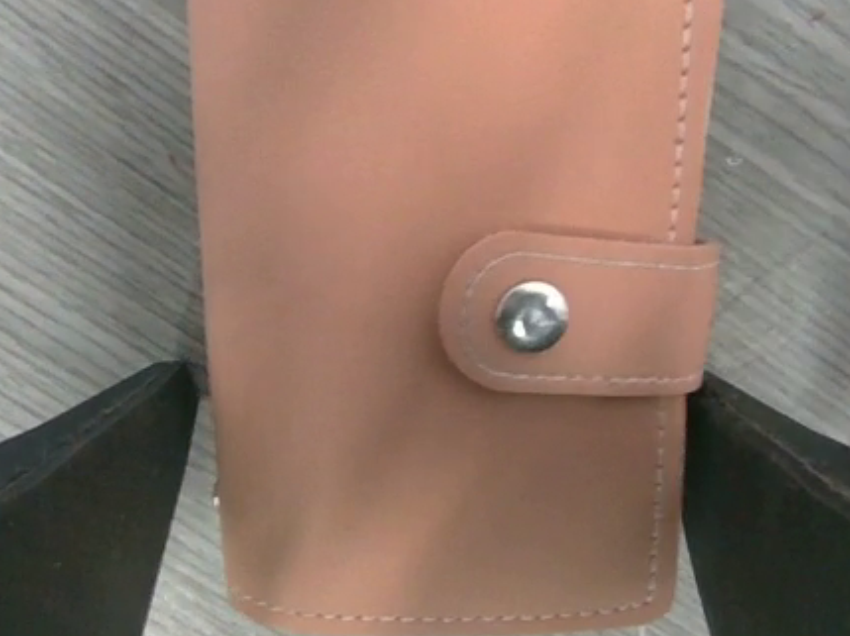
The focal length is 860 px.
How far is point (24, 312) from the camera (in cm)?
14.8
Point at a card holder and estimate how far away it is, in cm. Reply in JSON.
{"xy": [458, 42], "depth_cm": 10.7}
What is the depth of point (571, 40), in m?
0.107
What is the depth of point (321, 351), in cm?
11.7
